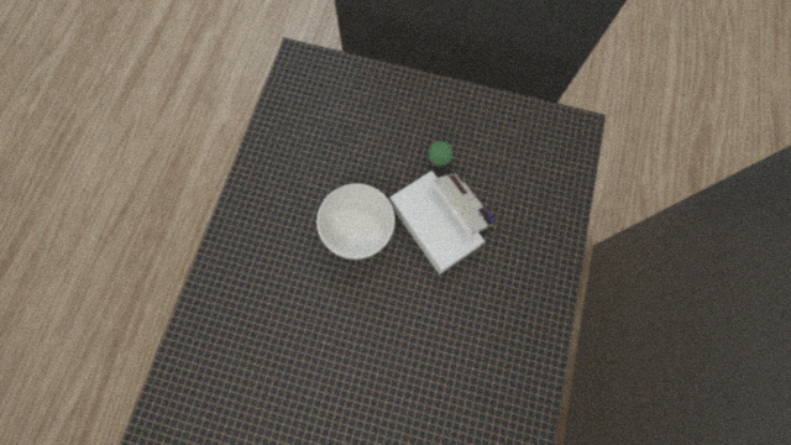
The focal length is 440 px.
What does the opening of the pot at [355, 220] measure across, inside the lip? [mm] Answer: 109
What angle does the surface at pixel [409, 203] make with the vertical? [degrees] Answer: 90
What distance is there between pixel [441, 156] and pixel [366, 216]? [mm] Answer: 151
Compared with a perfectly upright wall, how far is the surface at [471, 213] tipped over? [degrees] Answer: 47
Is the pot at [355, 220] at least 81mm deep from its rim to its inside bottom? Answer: No
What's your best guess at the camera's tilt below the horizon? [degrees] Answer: 74
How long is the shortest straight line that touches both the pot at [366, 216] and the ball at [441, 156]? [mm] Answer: 102
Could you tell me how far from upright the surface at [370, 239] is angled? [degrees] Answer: 89
